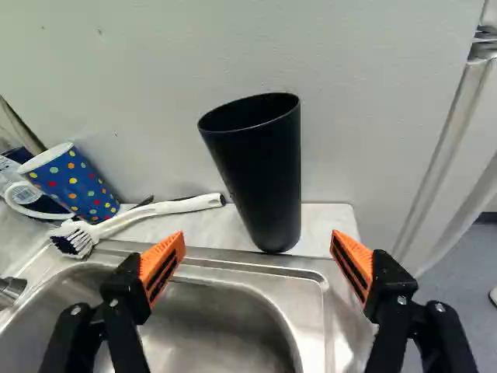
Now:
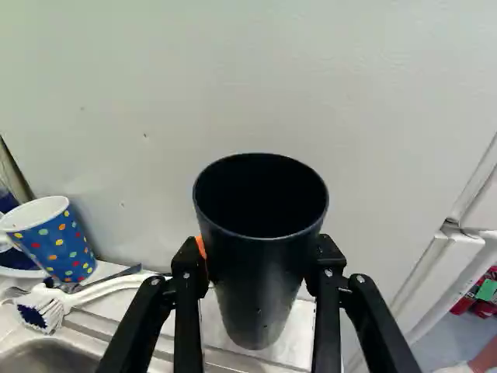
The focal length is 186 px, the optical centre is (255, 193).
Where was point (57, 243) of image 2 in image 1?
[71, 181]
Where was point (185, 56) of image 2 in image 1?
out of view
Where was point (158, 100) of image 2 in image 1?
out of view
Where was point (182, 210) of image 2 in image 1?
[167, 120]
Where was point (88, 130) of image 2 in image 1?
[57, 52]
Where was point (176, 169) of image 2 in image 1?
[143, 65]
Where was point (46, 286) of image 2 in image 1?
[73, 220]
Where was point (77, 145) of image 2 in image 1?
[56, 76]
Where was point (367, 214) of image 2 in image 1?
[370, 48]
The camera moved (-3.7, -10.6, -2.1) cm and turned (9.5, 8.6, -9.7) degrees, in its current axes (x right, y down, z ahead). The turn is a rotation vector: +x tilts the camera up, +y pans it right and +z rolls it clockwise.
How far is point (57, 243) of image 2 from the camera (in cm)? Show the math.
Same point in image 1: (71, 181)
Lens distortion: too large to triangulate
Depth by eye: about 27.8 cm
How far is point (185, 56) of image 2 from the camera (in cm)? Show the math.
Same point in image 1: out of view, so can't triangulate
Depth by eye: about 17.4 cm
